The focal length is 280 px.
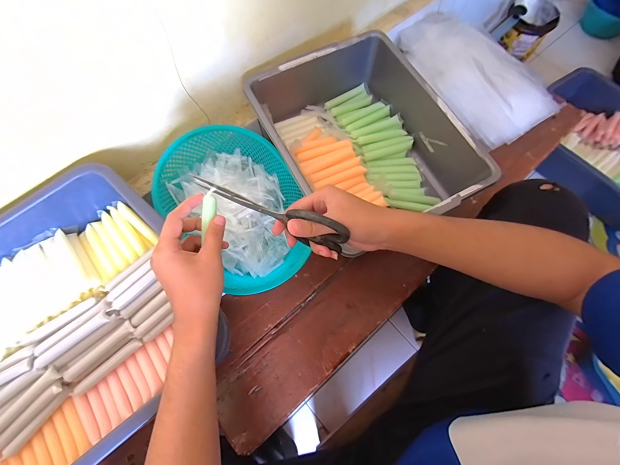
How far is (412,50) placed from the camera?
2.325ft

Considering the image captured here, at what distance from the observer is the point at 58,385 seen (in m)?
0.400

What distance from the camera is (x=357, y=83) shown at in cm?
65.3

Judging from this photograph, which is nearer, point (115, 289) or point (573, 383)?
point (115, 289)

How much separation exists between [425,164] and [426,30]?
1.266 ft

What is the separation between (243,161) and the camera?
546 mm

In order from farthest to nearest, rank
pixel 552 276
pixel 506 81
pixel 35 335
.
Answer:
pixel 506 81 → pixel 35 335 → pixel 552 276

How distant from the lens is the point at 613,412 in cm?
21.0

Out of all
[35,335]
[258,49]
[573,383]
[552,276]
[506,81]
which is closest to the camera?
[552,276]

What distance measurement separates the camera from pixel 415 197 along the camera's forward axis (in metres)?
0.555

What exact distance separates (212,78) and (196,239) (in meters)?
0.331

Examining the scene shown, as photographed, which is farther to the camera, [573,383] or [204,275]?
[573,383]

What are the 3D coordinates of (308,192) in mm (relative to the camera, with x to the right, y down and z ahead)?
(-3, -62, 440)

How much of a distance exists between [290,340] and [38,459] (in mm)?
381

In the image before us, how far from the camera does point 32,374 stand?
1.301 feet

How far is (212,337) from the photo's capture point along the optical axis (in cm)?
29.2

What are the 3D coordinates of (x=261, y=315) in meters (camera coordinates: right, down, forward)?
(-0.085, 0.145, 0.495)

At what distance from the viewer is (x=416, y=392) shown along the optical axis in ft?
1.596

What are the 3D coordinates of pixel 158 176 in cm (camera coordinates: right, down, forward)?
(-25.7, -9.5, 47.9)

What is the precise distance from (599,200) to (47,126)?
1.663 m

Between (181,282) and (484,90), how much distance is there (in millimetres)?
721

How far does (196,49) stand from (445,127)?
44.8 centimetres

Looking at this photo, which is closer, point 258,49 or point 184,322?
point 184,322
